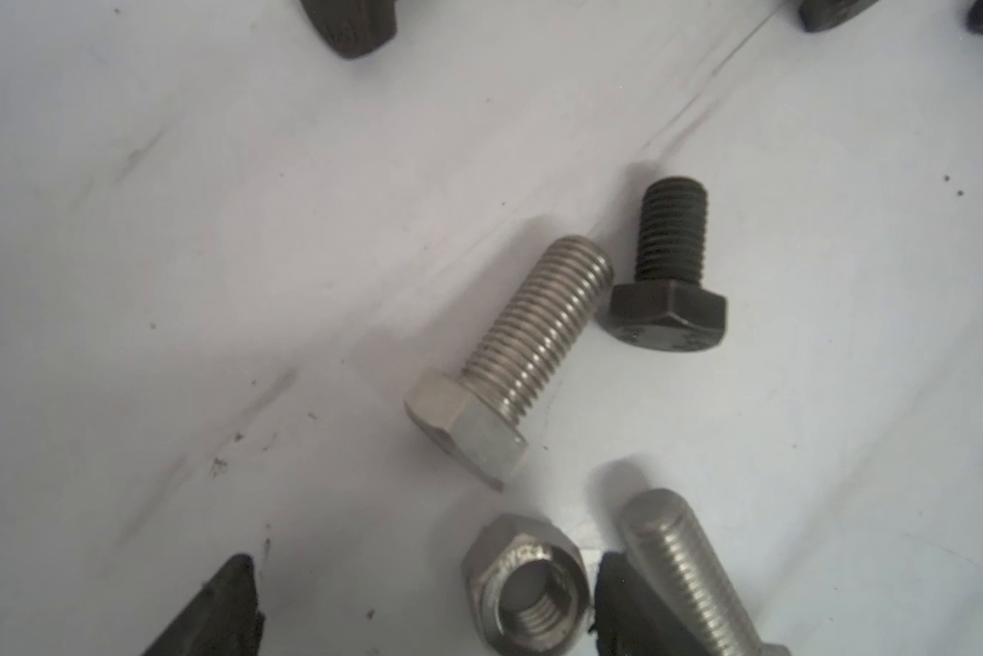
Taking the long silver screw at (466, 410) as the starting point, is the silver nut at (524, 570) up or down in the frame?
down
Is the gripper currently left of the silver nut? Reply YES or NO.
YES.
